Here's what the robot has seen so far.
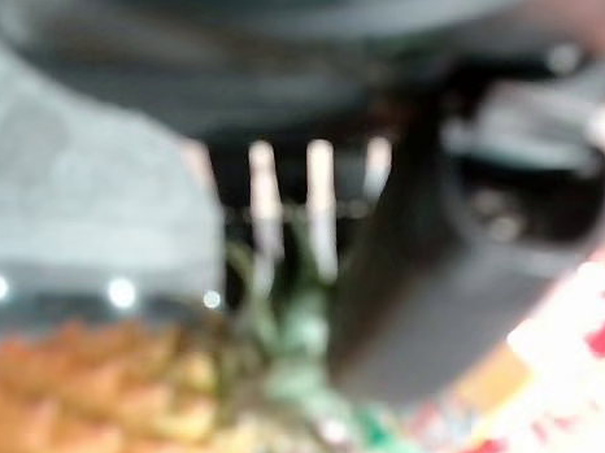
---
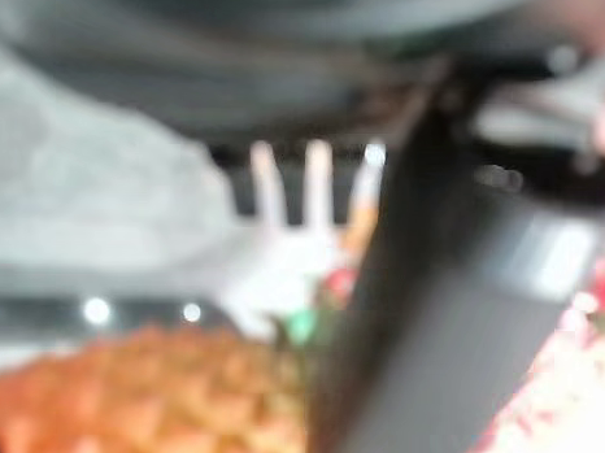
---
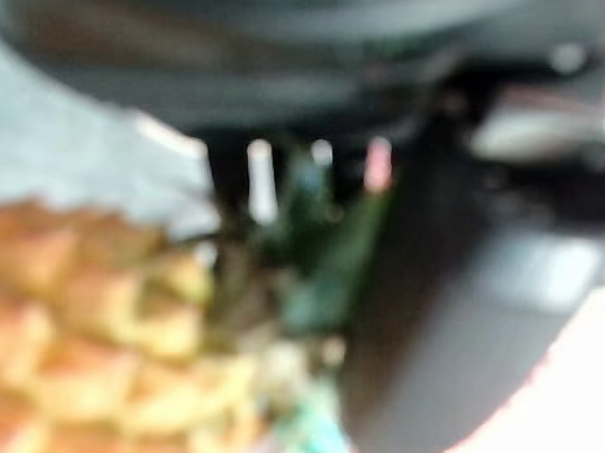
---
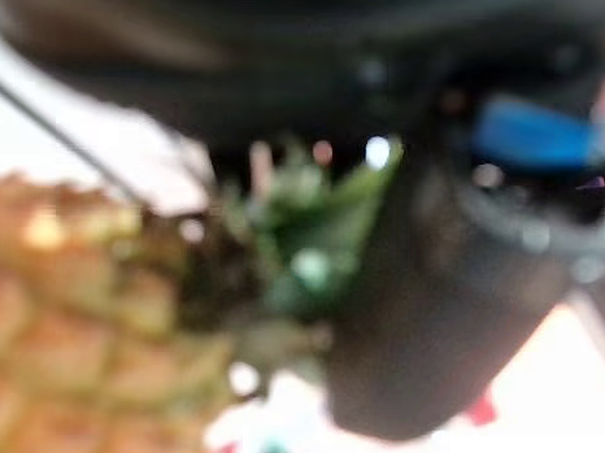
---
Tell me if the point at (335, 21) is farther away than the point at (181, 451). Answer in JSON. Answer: {"estimate": false}
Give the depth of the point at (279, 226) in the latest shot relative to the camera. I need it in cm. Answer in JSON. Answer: {"estimate_cm": 12.3}
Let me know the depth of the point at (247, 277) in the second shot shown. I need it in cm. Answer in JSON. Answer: {"estimate_cm": 84.0}
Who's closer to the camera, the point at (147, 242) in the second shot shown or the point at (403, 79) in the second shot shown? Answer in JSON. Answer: {"estimate": "point at (403, 79) in the second shot shown"}
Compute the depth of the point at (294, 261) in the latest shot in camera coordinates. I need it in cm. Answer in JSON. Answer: {"estimate_cm": 11.7}
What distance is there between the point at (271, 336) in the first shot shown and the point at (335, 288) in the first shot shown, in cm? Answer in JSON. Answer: {"estimate_cm": 3.8}
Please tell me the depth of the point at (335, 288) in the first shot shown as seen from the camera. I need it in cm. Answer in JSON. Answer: {"estimate_cm": 11.5}
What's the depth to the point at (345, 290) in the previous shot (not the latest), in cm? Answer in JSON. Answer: {"estimate_cm": 10.5}
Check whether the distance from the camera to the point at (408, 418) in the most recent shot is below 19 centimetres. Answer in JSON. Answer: {"estimate": true}
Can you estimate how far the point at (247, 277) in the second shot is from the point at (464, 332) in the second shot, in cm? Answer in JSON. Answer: {"estimate_cm": 80.0}
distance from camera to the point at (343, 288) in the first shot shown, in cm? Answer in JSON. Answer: {"estimate_cm": 8.7}
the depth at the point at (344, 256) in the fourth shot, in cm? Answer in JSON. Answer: {"estimate_cm": 10.9}
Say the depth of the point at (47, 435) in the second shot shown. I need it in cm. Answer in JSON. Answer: {"estimate_cm": 10.8}
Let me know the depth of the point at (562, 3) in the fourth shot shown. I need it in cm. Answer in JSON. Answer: {"estimate_cm": 4.9}
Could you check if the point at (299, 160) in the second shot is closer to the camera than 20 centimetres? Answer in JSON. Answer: {"estimate": true}
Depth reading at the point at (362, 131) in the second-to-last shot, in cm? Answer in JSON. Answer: {"estimate_cm": 7.8}
